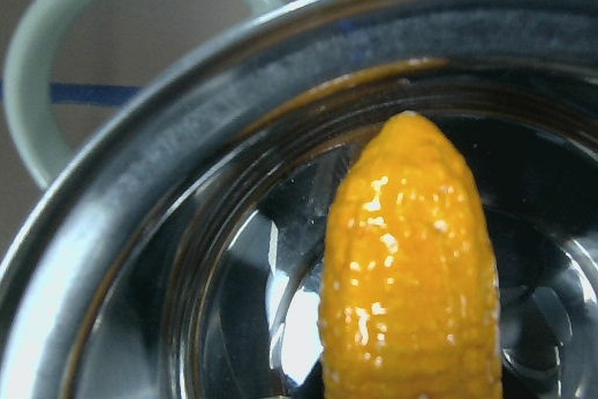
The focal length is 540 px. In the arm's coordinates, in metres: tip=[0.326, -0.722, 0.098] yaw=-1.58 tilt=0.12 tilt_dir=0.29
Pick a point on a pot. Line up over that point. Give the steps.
Pot: pixel (157, 281)
Where the gripper would land: (402, 370)
Offset right in the image ≈ -0.076 m
Offset up in the image ≈ 0.026 m
Image right, in the arm's axes = (cos(yaw), sin(yaw)) = (cos(-1.58), sin(-1.58)) = (-0.009, -1.000)
Image up, in the arm's axes = (-sin(yaw), cos(yaw)) = (1.000, -0.009)
Move = offset right × image right + offset up × image up = -0.076 × (-0.009, -1.000) + 0.026 × (1.000, -0.009) = (0.027, 0.076) m
New position = tip + move = (0.326, -0.722) + (0.027, 0.076) = (0.353, -0.646) m
Length of the move = √(0.027² + 0.076²) = 0.081 m
Lined up before the move (within 0.02 m)? 0.081 ≥ 0.02, so no
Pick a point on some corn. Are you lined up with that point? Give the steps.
Corn: pixel (410, 293)
Where the gripper would land: (402, 370)
Offset right in the image ≈ 0.002 m
Offset up in the image ≈ 0.032 m
Image right, in the arm's axes = (cos(yaw), sin(yaw)) = (cos(-1.58), sin(-1.58)) = (-0.009, -1.000)
Image up, in the arm's axes = (-sin(yaw), cos(yaw)) = (1.000, -0.009)
Move = offset right × image right + offset up × image up = 0.002 × (-0.009, -1.000) + 0.032 × (1.000, -0.009) = (0.032, -0.002) m
New position = tip + move = (0.326, -0.722) + (0.032, -0.002) = (0.358, -0.724) m
Length of the move = √(0.032² + (-0.002)²) = 0.032 m
Lined up (within 0.02 m)? 0.032 ≥ 0.02, so no
